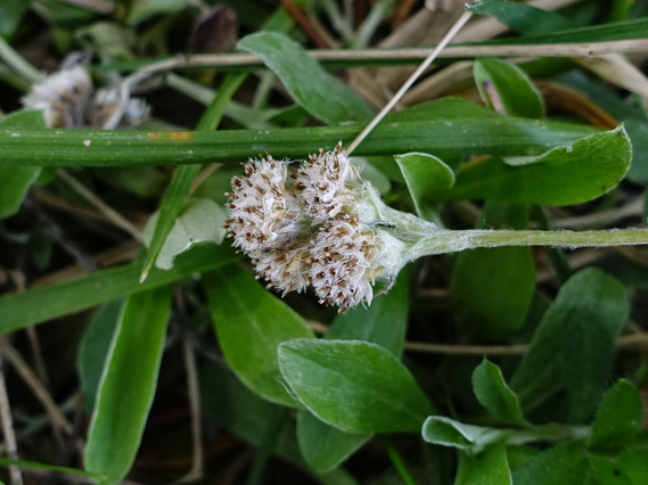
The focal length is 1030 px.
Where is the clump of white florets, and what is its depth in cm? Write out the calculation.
Position in the image: (310, 227)
Edges: (235, 177), (376, 279)
Size in pixels = sqrt((376 - 235)^2 + (279 - 177)^2) = 174 px
True size: about 1.6 cm
Depth = focal length * true size / size in pixels = 1030 * 1.6 / 174 = 9.5 cm
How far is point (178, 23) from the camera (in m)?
0.141
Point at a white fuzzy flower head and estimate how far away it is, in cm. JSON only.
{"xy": [344, 263], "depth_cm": 9.3}
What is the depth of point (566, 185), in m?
0.106
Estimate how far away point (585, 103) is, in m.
0.129
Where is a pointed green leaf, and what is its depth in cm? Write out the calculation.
Position in the image: (550, 174)
Edges: (436, 195), (630, 158)
Size in pixels = sqrt((630 - 436)^2 + (195 - 158)^2) = 197 px
True size: about 2.0 cm
Depth = focal length * true size / size in pixels = 1030 * 2.0 / 197 = 10.5 cm
